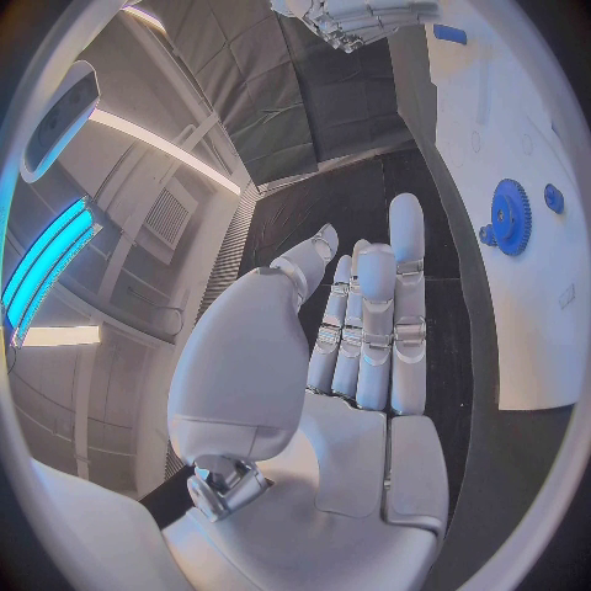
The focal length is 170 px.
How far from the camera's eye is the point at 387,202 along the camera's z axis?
780 mm

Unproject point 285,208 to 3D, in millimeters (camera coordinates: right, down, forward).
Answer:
(-105, -542, 1227)

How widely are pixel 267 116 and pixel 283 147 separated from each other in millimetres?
231

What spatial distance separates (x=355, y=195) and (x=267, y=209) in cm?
75.3

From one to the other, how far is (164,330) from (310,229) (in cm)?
161.8

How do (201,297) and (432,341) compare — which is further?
(201,297)

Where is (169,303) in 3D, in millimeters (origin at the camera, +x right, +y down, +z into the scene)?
(-1400, 61, 1503)

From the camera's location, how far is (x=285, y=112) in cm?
83.8

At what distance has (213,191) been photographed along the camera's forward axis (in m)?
2.046

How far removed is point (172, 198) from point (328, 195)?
1766 millimetres

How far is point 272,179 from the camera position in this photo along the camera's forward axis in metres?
1.338

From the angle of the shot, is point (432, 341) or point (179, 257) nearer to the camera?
point (432, 341)

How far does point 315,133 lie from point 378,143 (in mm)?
443

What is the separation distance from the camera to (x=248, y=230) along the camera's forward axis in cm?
139.7

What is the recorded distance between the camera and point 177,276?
5.186ft

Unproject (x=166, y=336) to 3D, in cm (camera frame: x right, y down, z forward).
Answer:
(-130.5, 32.0, 134.5)

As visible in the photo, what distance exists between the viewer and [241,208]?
164.9 cm

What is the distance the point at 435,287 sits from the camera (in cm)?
59.5

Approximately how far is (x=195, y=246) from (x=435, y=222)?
2200 mm

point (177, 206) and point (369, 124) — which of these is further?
point (177, 206)

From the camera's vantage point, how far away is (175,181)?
149.9 centimetres

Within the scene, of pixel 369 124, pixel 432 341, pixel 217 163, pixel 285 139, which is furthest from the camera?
pixel 217 163

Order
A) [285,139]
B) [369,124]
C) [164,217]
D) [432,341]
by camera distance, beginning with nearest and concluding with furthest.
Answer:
[432,341], [369,124], [285,139], [164,217]
